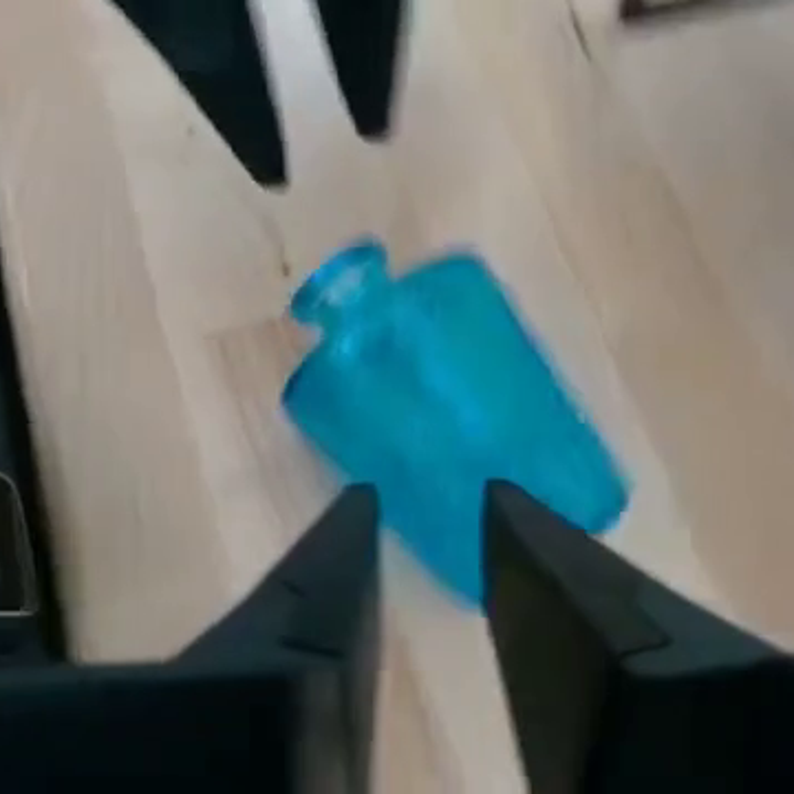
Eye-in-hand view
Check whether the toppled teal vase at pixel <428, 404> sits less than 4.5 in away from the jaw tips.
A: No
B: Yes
B
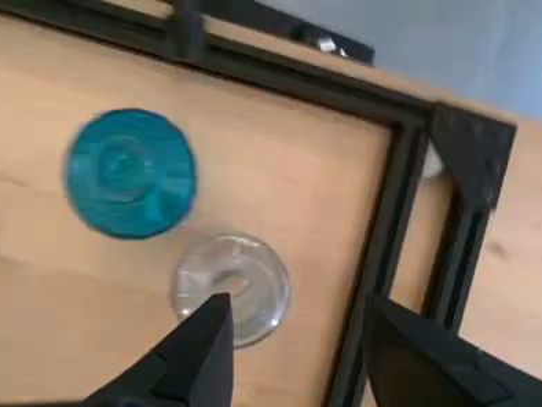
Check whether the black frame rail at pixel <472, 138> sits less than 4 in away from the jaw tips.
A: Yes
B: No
B
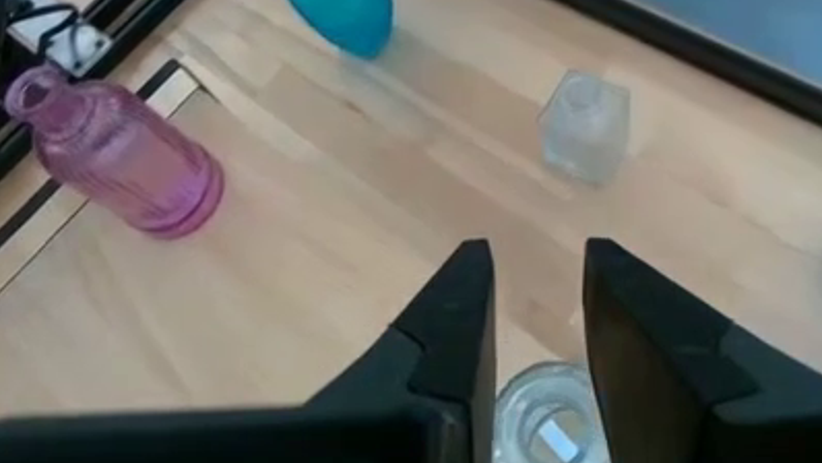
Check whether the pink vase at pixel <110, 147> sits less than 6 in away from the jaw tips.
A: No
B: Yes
A
